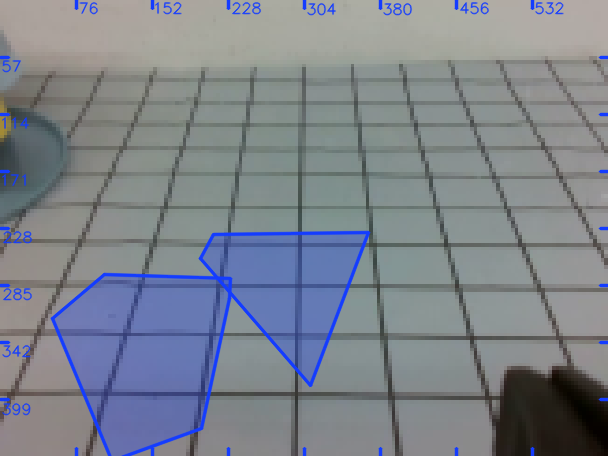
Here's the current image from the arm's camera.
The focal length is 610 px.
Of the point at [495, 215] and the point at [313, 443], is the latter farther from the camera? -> No.
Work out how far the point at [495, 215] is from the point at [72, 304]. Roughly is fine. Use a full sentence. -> In the real scene, the point at [495, 215] and the point at [72, 304] are separated by 26 cm, point to point.
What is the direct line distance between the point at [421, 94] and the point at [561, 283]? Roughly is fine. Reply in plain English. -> Straight-line distance, the point at [421, 94] to the point at [561, 283]: 22 cm.
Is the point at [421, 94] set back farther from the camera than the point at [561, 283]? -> Yes.
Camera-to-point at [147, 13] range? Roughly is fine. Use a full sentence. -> The point at [147, 13] is at a depth of 50 cm.
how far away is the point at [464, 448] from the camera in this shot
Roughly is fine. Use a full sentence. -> The point at [464, 448] is at a depth of 27 cm.
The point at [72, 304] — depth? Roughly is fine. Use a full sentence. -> In camera coordinates, the point at [72, 304] has a depth of 32 cm.
